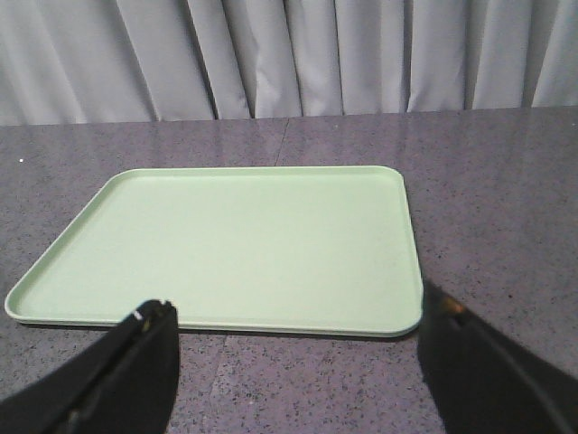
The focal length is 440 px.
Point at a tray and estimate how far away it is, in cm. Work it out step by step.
Pixel: (257, 249)
Edge pixels: (46, 251), (415, 251)
Apparent size = 415 − 46 = 369 px
True size ≈ 38.1 cm
Distance = focal length × true size / apparent size = 440 × 38.1 / 369 = 45.4 cm
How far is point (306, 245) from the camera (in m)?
0.455
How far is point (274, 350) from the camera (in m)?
0.356
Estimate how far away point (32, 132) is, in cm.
80.3
